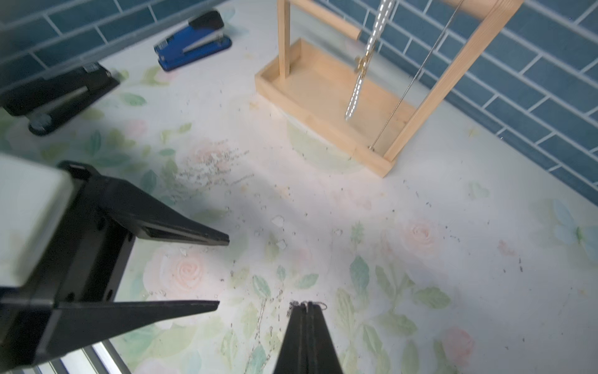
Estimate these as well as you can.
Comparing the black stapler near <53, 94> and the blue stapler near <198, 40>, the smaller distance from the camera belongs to the black stapler.
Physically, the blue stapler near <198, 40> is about 14.0 cm in length.
